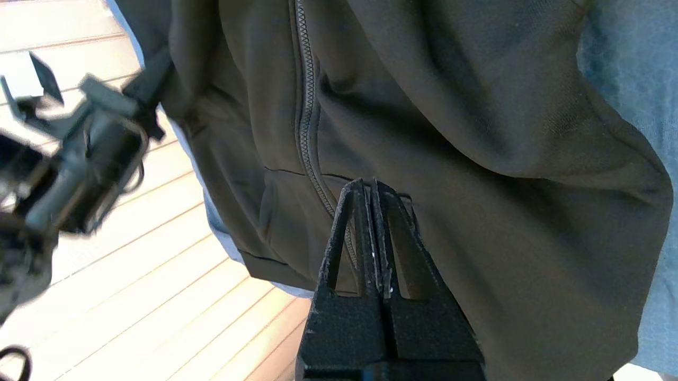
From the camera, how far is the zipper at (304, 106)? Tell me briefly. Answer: 11.4 inches or so.
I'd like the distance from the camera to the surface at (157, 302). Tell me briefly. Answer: Roughly 37.6 inches from the viewpoint.
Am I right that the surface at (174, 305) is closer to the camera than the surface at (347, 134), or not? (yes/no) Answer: no
